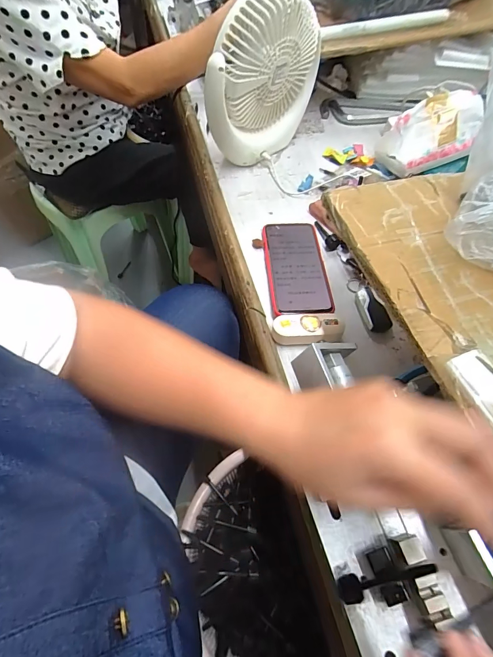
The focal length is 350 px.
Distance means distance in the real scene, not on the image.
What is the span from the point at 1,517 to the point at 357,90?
2.824ft

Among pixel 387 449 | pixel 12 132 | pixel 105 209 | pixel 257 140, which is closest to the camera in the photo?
pixel 387 449

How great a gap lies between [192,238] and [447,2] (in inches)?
27.69

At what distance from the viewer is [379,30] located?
0.589 m

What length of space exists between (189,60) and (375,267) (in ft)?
1.553

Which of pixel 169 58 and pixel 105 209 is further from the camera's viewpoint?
pixel 105 209

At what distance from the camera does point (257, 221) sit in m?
0.529

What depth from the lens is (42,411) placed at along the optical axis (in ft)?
0.760

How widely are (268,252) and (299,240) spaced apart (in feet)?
0.159

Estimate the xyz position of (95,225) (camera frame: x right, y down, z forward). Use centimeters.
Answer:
(-41.4, -28.3, 96.6)

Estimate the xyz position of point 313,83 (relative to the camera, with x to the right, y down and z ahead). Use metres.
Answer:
(0.107, -0.394, 0.563)

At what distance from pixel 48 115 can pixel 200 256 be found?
1.694 ft

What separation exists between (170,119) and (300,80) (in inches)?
20.65

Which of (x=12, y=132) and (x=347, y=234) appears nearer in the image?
(x=347, y=234)

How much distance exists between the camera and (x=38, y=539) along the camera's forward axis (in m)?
0.178

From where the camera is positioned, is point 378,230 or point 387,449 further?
point 378,230

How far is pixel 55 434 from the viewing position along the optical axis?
0.230 meters

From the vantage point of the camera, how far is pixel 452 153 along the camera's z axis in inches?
21.71

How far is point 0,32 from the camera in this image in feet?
1.738

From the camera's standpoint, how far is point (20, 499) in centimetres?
17.9

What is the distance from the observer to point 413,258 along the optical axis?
32.4 cm

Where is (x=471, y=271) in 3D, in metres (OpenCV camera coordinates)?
(0.204, -0.052, 0.318)

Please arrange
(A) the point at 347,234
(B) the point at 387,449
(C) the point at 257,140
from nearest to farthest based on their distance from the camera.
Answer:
(B) the point at 387,449
(A) the point at 347,234
(C) the point at 257,140
